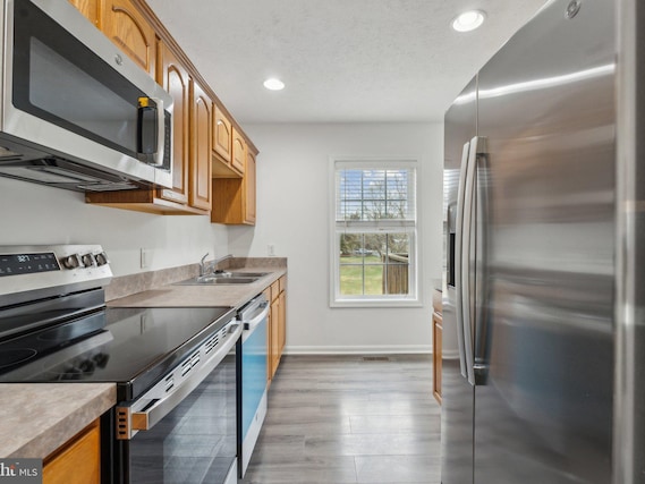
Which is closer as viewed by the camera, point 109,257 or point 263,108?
point 109,257

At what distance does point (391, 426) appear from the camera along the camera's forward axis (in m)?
2.14

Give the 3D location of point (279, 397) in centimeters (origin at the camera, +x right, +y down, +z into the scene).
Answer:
(-32, 117, 253)

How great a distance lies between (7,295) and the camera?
102 centimetres

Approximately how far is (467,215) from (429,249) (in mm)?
2588

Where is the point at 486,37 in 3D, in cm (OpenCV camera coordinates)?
(102, -127, 207)

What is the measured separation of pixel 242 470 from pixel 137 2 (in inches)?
80.4

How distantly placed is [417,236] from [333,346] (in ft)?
4.80

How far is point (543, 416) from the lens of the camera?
0.78m

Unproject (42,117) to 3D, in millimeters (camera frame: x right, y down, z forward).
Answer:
(-658, -293, 794)

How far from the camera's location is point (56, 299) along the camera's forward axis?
120cm

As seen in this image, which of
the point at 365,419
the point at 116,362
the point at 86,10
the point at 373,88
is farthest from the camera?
the point at 373,88

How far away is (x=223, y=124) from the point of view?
2415mm

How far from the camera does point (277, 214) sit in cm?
357

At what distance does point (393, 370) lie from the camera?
3.07 metres

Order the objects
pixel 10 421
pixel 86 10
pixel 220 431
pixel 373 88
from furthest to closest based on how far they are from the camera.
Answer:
pixel 373 88, pixel 220 431, pixel 86 10, pixel 10 421

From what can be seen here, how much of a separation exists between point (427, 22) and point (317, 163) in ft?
5.95

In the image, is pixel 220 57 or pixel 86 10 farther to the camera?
pixel 220 57

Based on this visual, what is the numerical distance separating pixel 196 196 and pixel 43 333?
99cm

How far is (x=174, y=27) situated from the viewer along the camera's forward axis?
1.96 m

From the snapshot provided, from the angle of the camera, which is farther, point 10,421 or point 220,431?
point 220,431

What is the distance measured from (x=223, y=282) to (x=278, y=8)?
1850 millimetres

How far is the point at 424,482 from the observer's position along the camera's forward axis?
5.47 ft
